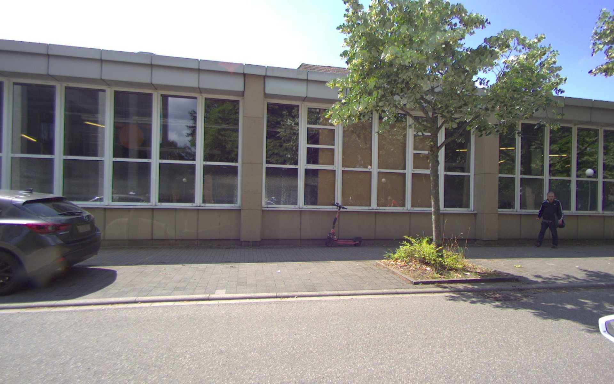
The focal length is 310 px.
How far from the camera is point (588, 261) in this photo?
762cm

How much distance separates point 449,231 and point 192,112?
28.4ft

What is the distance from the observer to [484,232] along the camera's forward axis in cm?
1019

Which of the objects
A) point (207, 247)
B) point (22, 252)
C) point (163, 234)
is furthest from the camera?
point (163, 234)

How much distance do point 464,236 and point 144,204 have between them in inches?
387

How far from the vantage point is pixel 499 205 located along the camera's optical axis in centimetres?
1235

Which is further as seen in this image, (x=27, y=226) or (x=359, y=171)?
(x=359, y=171)

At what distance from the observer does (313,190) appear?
35.0 feet

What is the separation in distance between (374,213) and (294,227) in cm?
255

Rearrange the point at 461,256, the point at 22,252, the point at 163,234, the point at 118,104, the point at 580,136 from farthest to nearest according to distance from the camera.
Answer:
the point at 580,136, the point at 118,104, the point at 163,234, the point at 461,256, the point at 22,252

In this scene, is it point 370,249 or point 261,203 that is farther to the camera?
point 261,203

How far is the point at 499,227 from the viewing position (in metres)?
10.7

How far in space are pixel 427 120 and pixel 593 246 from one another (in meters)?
7.89

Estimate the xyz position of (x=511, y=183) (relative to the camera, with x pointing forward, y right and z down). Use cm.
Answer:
(1096, 704, -37)

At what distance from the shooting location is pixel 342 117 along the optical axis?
591 centimetres

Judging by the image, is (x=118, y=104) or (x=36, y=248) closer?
(x=36, y=248)

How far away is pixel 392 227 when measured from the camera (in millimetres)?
9930

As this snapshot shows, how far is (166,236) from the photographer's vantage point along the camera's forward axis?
8.63 meters

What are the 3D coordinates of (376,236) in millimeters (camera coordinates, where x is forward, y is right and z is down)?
(9859, 2091, 1273)

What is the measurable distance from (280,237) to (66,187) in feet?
21.2

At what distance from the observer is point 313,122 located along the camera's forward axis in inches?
376

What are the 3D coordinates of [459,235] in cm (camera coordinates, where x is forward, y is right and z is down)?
(1040, 495, 129)

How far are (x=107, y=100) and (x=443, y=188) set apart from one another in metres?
11.4
